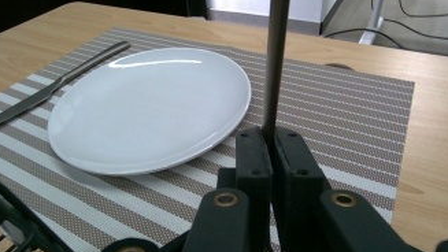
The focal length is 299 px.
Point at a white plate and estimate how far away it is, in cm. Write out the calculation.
Pixel: (148, 108)
Opposite edges: (51, 143), (249, 78)
Size in pixels = √((249 − 51)² + (143 − 78)²) = 208 px
Actual size ≈ 19.6 cm
Depth = focal length × actual size ÷ size in pixels = 299 × 19.6 ÷ 208 = 28.2 cm
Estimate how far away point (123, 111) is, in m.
0.31
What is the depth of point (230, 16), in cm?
181.6
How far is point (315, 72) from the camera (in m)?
0.34
